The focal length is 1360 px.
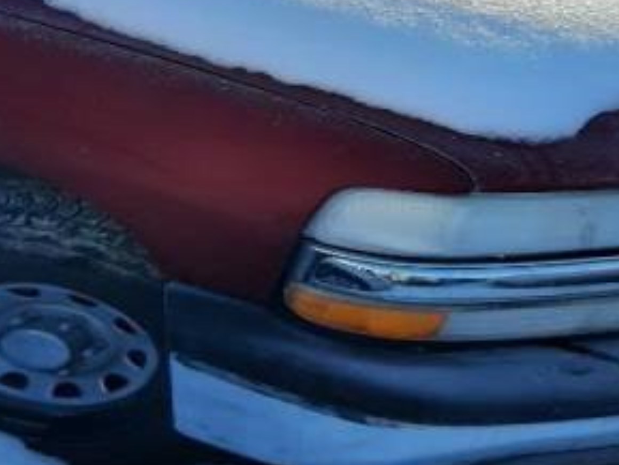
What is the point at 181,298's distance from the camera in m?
2.33

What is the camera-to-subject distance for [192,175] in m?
2.28

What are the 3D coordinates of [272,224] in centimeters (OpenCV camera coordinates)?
(-6, -1, 224)

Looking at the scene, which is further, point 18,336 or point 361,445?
point 18,336

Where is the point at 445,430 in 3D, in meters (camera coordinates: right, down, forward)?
(0.22, 0.32, 2.22)

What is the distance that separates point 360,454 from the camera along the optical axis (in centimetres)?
223

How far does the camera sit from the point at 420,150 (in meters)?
2.18

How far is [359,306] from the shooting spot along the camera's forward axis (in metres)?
2.24

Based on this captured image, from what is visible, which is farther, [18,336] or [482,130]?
[18,336]

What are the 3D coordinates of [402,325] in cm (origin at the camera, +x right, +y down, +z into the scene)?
(15, 15, 226)

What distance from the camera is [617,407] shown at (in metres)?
2.29

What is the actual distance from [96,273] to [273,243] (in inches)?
15.2

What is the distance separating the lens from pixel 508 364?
228 cm

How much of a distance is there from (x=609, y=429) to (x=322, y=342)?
50 cm

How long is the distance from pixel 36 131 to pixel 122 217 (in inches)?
9.1

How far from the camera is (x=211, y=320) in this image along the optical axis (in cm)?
229

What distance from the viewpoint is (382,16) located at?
2387mm

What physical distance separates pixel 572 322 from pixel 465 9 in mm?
587

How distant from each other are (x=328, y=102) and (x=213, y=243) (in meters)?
0.31

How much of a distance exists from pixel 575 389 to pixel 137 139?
0.84 meters
